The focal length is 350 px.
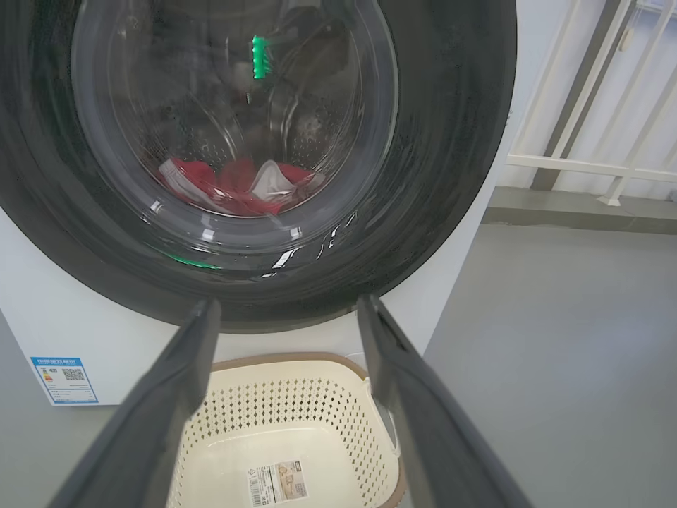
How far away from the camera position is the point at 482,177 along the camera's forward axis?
33.7 cm

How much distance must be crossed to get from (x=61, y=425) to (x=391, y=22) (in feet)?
2.101

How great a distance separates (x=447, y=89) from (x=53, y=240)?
1.246 ft

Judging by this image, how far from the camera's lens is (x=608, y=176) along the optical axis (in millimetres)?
1338

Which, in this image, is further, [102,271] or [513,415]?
[513,415]

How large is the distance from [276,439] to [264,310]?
237mm

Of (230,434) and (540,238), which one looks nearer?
(230,434)

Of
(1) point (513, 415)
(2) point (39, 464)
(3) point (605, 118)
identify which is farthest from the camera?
(3) point (605, 118)

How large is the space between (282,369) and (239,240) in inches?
7.87

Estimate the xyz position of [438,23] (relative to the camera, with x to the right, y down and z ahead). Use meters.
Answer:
(0.077, -0.178, 0.267)

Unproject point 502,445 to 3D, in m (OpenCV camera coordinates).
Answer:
(0.250, 0.295, 0.556)

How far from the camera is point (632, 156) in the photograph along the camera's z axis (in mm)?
1233

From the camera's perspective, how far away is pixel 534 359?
2.410 ft

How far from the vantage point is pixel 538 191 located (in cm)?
142.0

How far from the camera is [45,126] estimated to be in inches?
10.07

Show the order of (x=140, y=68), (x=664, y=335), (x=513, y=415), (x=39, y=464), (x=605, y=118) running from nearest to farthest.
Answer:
(x=140, y=68) < (x=39, y=464) < (x=513, y=415) < (x=664, y=335) < (x=605, y=118)

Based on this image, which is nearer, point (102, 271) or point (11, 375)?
point (102, 271)

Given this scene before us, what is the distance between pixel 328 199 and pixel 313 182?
0.140 feet

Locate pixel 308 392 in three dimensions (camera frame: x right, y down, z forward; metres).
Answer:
(-0.044, 0.202, 0.502)

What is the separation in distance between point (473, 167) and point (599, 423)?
1.872ft

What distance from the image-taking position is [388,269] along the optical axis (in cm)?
37.6

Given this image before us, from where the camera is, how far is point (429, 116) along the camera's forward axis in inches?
12.11

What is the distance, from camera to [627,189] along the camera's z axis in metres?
1.368
